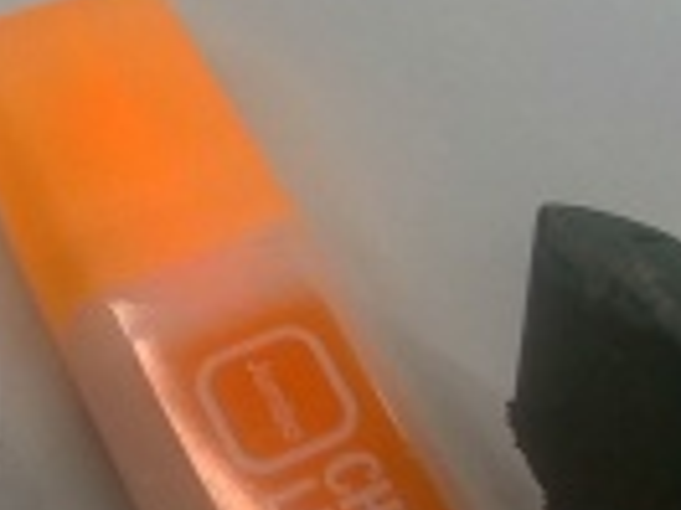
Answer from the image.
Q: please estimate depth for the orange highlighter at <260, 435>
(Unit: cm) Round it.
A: 9 centimeters
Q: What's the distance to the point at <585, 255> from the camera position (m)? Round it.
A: 0.09 meters
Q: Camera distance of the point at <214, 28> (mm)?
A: 144 millimeters
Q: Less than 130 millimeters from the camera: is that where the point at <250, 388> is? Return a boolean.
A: true
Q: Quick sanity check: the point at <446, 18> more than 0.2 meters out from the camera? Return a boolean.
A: false
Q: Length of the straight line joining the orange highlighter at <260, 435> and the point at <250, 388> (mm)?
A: 4 millimeters
